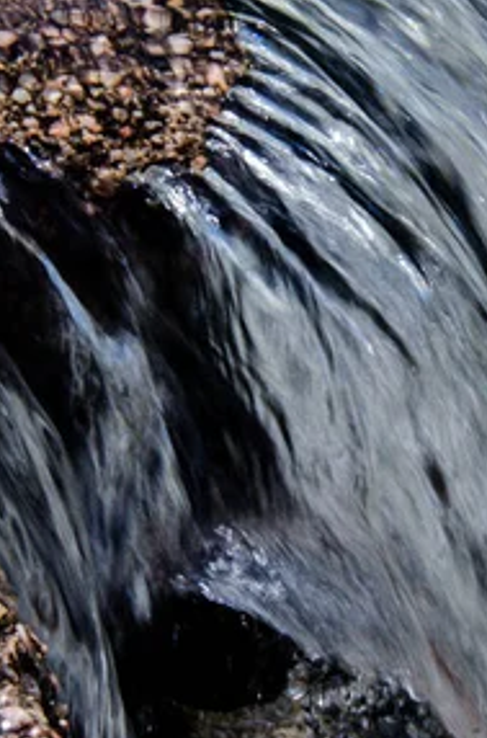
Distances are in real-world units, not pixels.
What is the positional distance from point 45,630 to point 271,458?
972mm

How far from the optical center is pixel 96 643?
2592 millimetres

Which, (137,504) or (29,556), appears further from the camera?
(137,504)

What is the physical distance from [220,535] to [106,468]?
0.39m

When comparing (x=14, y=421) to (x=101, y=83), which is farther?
(x=101, y=83)

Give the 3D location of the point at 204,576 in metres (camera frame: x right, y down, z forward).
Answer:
(-0.07, 0.37, 3.15)

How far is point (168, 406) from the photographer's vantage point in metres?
3.06

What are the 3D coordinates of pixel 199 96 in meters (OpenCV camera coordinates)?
(-0.08, -0.48, 3.11)

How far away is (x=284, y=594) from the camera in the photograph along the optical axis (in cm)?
327

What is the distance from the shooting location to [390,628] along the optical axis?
10.8 ft

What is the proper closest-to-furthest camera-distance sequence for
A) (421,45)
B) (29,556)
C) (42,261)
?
(29,556) → (42,261) → (421,45)

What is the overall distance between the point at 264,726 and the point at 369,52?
1261 millimetres

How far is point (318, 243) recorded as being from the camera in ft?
10.5

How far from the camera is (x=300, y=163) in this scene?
10.5 feet

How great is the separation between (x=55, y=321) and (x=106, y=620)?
485 mm

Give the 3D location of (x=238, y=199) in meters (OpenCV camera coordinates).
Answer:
(-0.01, -0.30, 3.11)

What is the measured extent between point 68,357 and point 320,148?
0.72 meters

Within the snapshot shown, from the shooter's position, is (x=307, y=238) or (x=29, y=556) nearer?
(x=29, y=556)

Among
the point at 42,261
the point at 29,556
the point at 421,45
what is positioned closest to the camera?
the point at 29,556

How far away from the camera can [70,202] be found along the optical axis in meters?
2.87

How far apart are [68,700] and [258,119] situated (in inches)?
47.9

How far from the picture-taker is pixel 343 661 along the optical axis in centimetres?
331

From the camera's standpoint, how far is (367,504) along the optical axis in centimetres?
328
